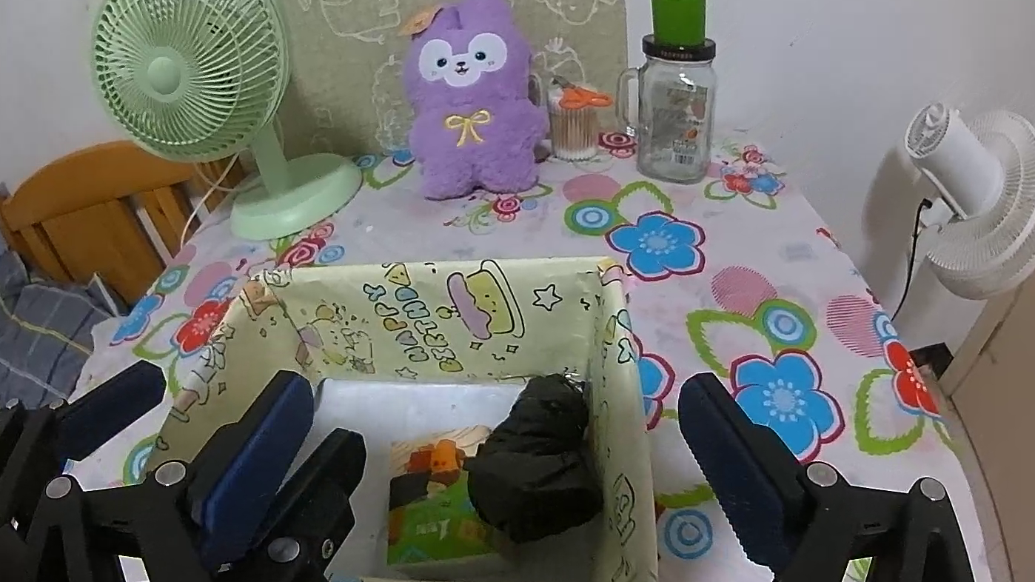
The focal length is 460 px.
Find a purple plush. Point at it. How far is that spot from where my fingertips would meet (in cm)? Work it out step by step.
Where the fingertips would meet: pixel (498, 373), depth ≈ 12.9 cm
Purple plush: pixel (475, 129), depth ≈ 42.4 cm
Ahead = object depth - fingertip depth = 42.4 - 12.9 = 29.5 cm
Right of the fingertips ≈ -1.9 cm
Down from the fingertips ≈ -14.9 cm
Total distance = √(ahead² + right² + down²) = √(29.5² + (-1.9)² + (-14.9)²) = 33.1 cm
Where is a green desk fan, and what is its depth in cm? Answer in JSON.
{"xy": [192, 43], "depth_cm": 28.8}
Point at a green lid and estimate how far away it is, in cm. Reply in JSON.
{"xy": [677, 12], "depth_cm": 34.2}
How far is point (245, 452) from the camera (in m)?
0.074
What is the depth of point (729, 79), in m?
0.494
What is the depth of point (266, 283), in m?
0.228
